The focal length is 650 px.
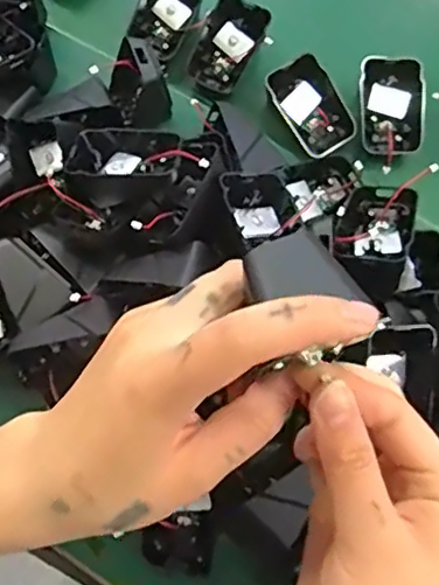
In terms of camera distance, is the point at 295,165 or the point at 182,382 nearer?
the point at 182,382

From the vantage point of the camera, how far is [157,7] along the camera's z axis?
0.472m

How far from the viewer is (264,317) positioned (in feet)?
0.692

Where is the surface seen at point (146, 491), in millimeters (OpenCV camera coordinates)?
(-28, 72, 254)

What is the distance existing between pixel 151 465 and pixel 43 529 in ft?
0.187

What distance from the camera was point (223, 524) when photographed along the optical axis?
0.384m

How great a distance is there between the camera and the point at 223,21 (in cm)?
46.8

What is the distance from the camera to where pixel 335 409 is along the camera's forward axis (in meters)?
0.250

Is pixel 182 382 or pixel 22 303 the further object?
pixel 22 303

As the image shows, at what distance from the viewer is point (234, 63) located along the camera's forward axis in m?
0.470

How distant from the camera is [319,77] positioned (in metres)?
0.453

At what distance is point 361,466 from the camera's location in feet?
0.817

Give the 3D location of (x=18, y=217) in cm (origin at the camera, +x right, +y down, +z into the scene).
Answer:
(-13.4, -5.0, 42.1)

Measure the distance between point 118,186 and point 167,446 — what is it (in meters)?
0.212

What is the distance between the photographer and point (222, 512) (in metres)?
0.384

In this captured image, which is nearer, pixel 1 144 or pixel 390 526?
pixel 390 526

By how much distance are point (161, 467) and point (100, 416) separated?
0.031 metres

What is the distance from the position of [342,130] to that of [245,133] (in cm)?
8.1

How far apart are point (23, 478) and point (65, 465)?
1.08 inches

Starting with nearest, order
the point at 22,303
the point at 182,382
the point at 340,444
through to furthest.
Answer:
the point at 182,382, the point at 340,444, the point at 22,303

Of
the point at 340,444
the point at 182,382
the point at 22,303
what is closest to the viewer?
the point at 182,382

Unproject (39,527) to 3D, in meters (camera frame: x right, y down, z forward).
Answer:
(-0.071, 0.090, 0.269)

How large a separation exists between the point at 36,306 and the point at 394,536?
0.237m
